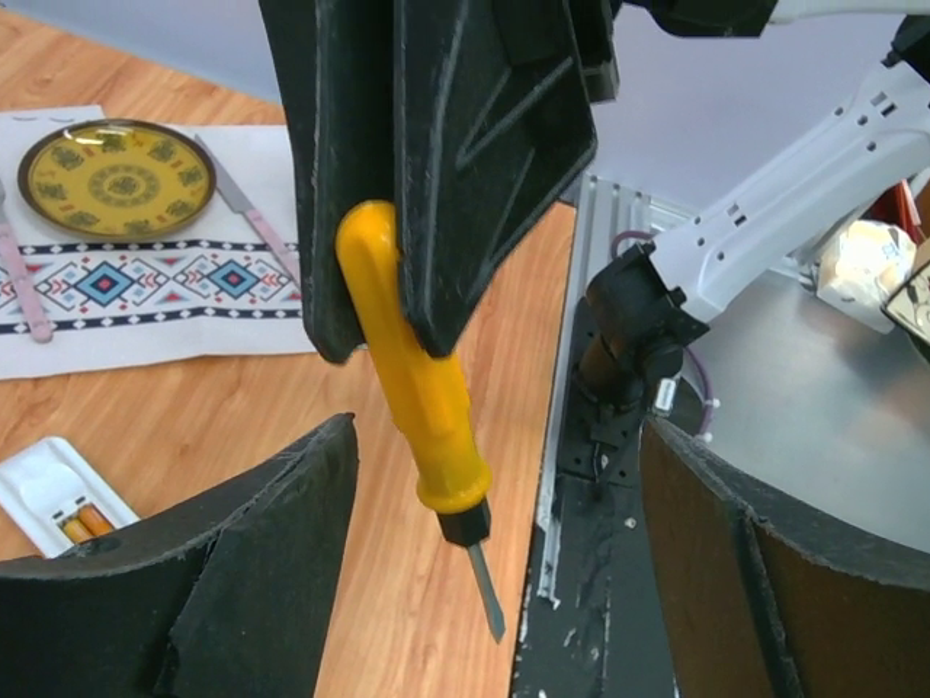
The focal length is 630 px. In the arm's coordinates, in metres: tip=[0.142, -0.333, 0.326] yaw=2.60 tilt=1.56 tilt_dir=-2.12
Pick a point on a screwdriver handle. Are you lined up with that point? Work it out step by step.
Screwdriver handle: pixel (422, 378)
Going straight down, the gripper lands at: (377, 687)
Gap right in the image ≈ -0.021 m (measured parallel to the ground, though from here the point appears right of the landing spot)
Gap up in the image ≈ -0.003 m
Image right, in the arm's axes = (cos(yaw), sin(yaw)) = (cos(2.60), sin(2.60)) = (-0.857, 0.516)
Image up, in the arm's axes = (-sin(yaw), cos(yaw)) = (-0.516, -0.857)
Move = gap right · image right + gap up · image up = -0.021 · (-0.857, 0.516) + (-0.003) · (-0.516, -0.857) = (0.020, -0.008) m
New position = tip + move = (0.142, -0.333) + (0.020, -0.008) = (0.162, -0.341) m
Distance to move = √(0.020² + (-0.008)²) = 0.022 m
Lined up (within 0.02 m)? 0.022 ≥ 0.02, so no
